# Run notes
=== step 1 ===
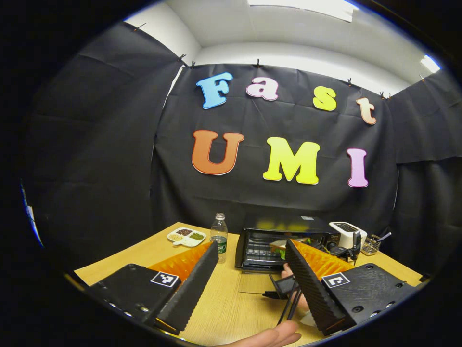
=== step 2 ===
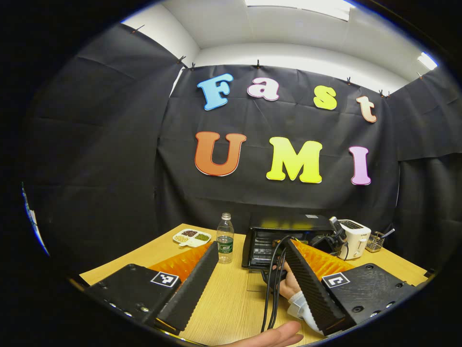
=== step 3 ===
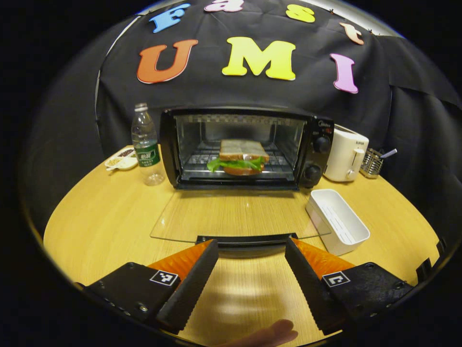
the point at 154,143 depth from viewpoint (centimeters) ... 32.0
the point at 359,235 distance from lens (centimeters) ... 16.9
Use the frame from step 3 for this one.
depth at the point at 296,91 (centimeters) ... 55.0
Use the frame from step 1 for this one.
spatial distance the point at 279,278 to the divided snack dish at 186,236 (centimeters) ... 44.1
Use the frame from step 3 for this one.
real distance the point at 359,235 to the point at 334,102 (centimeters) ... 69.0
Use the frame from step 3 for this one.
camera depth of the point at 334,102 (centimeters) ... 54.1
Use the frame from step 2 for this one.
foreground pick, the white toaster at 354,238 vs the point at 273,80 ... white toaster at 354,238
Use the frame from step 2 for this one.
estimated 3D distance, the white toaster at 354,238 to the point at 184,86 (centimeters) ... 145.1
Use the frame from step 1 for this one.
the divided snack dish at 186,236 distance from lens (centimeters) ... 62.6
